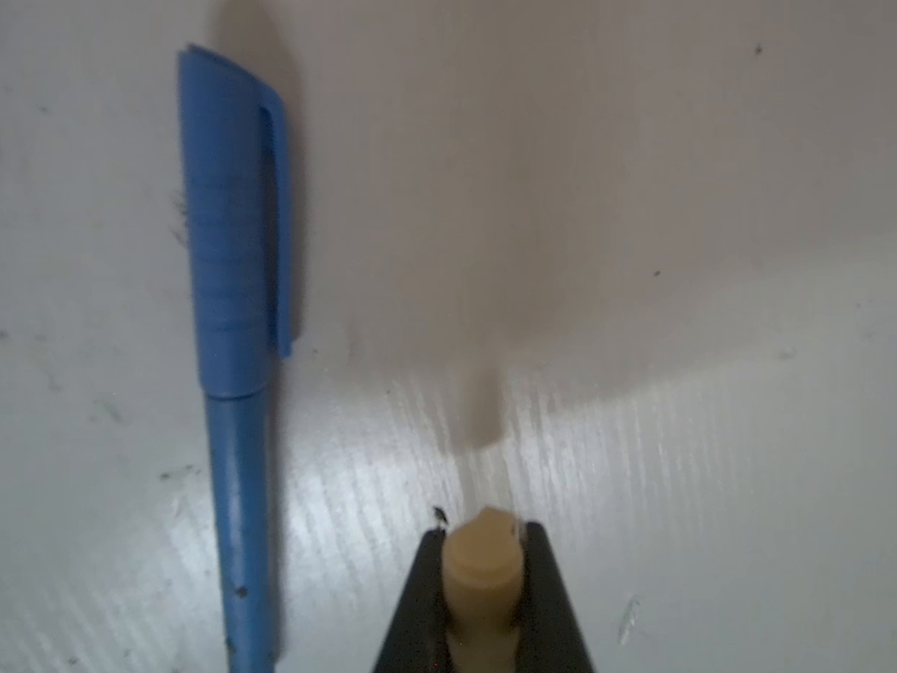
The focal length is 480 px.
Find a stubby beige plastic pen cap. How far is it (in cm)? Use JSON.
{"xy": [483, 553], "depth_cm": 7.5}
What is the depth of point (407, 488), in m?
0.114
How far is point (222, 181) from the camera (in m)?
0.083
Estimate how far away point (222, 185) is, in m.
0.083
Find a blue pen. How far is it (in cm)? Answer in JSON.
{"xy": [228, 106], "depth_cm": 8.0}
